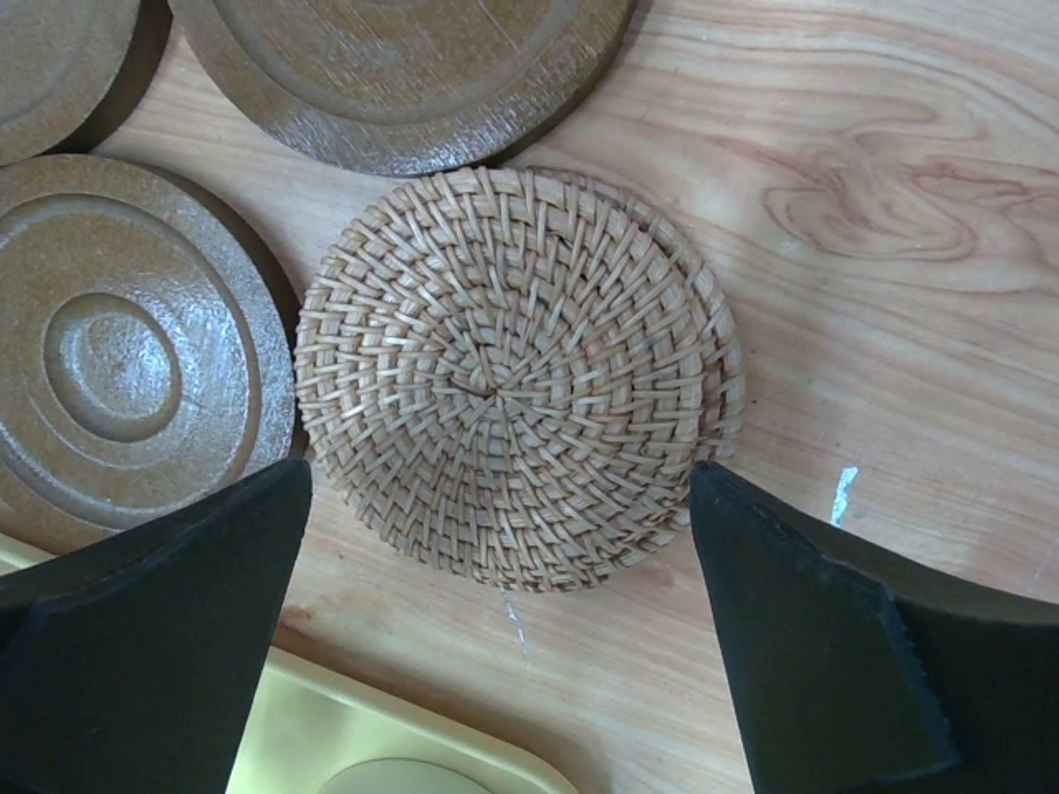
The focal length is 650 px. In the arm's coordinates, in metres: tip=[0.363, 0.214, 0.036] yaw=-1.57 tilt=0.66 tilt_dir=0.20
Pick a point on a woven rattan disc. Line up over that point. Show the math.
Woven rattan disc: at (520, 379)
Spot straight below the gripper: (504, 463)
Gap right in the picture ≈ 0.005 m
Gap up in the picture ≈ 0.022 m
Picture right, in the arm's axes = (cos(yaw), sin(yaw)) = (cos(-1.57), sin(-1.57)) = (0.001, -1.000)
Picture up, in the arm's axes = (-sin(yaw), cos(yaw)) = (1.000, 0.001)
Move = gap right × picture right + gap up × picture up = 0.005 × (0.001, -1.000) + 0.022 × (1.000, 0.001) = (0.022, -0.005) m
Goal = tip + move = (0.363, 0.214) + (0.022, -0.005) = (0.385, 0.209) m
Distance to move = √(0.022² + (-0.005)²) = 0.023 m
Already lined up (within 0.02 m)? 0.023 ≥ 0.02, so no
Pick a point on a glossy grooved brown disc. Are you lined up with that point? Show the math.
Glossy grooved brown disc: at (406, 86)
Spot straight below the gripper: (504, 463)
Gap right in the picture ≈ -0.021 m
Gap up in the picture ≈ 0.087 m
Picture right, in the arm's axes = (cos(yaw), sin(yaw)) = (cos(-1.57), sin(-1.57)) = (0.001, -1.000)
Picture up, in the arm's axes = (-sin(yaw), cos(yaw)) = (1.000, 0.001)
Move = gap right × picture right + gap up × picture up = -0.021 × (0.001, -1.000) + 0.087 × (1.000, 0.001) = (0.087, 0.021) m
Goal = tip + move = (0.363, 0.214) + (0.087, 0.021) = (0.450, 0.235) m
Distance to move = √(0.087² + 0.021²) = 0.089 m
Lined up (within 0.02 m)? 0.089 ≥ 0.02, so no
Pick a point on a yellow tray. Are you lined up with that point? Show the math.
Yellow tray: at (318, 723)
Spot straight below the gripper: (504, 463)
Gap right in the picture ≈ -0.061 m
Gap up in the picture ≈ -0.092 m
Picture right, in the arm's axes = (cos(yaw), sin(yaw)) = (cos(-1.57), sin(-1.57)) = (0.001, -1.000)
Picture up, in the arm's axes = (-sin(yaw), cos(yaw)) = (1.000, 0.001)
Move = gap right × picture right + gap up × picture up = -0.061 × (0.001, -1.000) + (-0.092) × (1.000, 0.001) = (-0.092, 0.061) m
Goal = tip + move = (0.363, 0.214) + (-0.092, 0.061) = (0.271, 0.275) m
Distance to move = √((-0.092)² + 0.061²) = 0.110 m
Lined up (within 0.02 m)? 0.110 ≥ 0.02, so no
